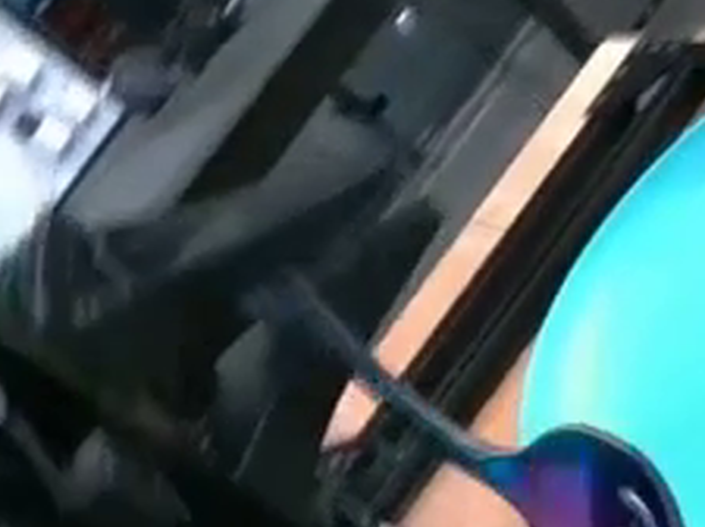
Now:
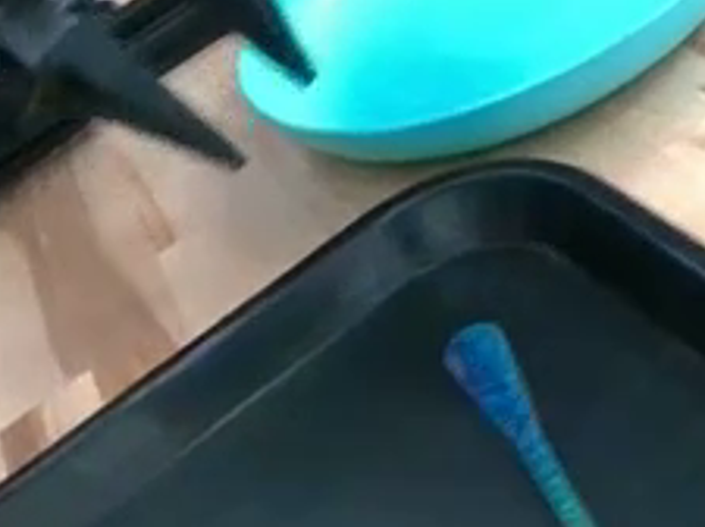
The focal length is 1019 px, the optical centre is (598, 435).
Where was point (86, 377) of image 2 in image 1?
out of view
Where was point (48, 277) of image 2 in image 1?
out of view
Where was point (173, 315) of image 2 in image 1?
out of view
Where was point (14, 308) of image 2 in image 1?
out of view
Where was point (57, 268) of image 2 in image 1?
out of view
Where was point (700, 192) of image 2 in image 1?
out of view
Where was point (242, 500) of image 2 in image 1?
out of view
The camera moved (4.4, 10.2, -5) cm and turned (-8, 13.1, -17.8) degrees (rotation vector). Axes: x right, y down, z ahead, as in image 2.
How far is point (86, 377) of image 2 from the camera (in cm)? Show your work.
Match in image 1: out of view, so can't triangulate
Estimated depth ≈ 41.1 cm
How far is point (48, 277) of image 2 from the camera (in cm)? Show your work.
Match in image 1: out of view, so can't triangulate
Estimated depth ≈ 47.5 cm
